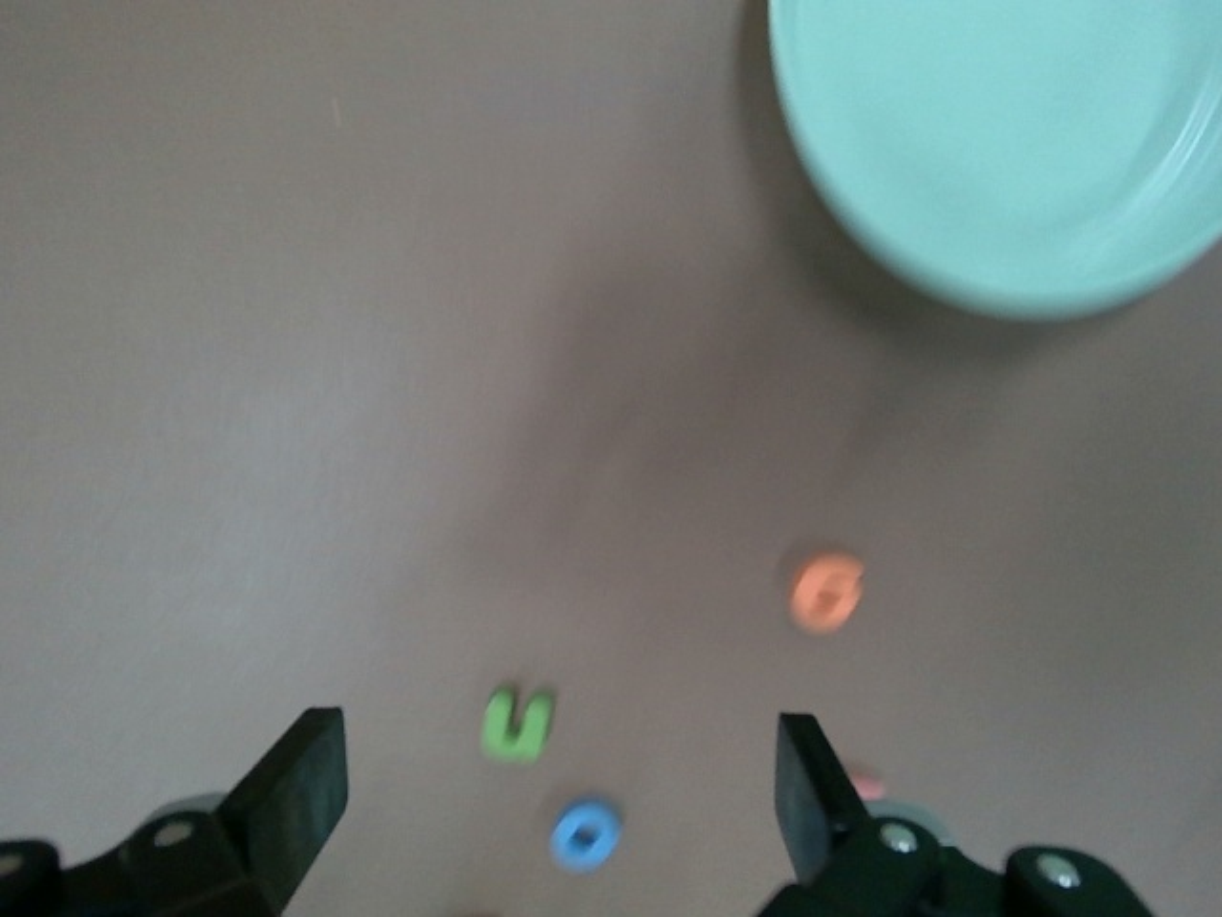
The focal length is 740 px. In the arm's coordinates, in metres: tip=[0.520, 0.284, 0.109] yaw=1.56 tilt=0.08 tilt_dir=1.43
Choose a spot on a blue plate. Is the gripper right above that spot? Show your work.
Blue plate: pixel (1020, 153)
Spot straight below the gripper: (561, 581)
Offset right in the picture ~ 0.169 m
Offset up in the picture ~ 0.156 m
Picture right, in the arm's axes = (cos(yaw), sin(yaw)) = (cos(1.56), sin(1.56)) = (0.011, 1.000)
Picture up, in the arm's axes = (-sin(yaw), cos(yaw)) = (-1.000, 0.011)
Move = offset right * picture right + offset up * picture up = 0.169 * (0.011, 1.000) + 0.156 * (-1.000, 0.011) = (-0.154, 0.171) m
Target = tip + move = (0.520, 0.284) + (-0.154, 0.171) = (0.366, 0.455) m
Length of the move = sqrt((-0.154)**2 + 0.171**2) = 0.230 m
Lined up (within 0.02 m)? 0.230 >= 0.02, so no
